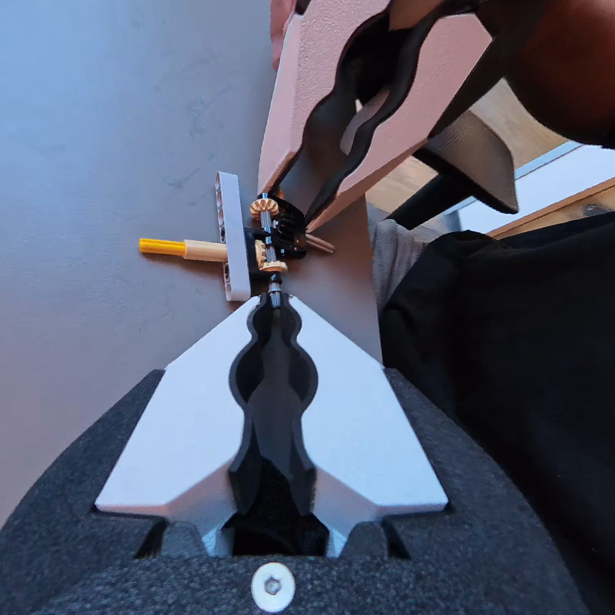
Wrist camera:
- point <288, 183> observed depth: 18.4 centimeters
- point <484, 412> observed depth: 26.7 centimeters
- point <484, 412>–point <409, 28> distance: 23.6 centimeters
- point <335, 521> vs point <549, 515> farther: point <549, 515>
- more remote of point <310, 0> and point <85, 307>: point <310, 0>
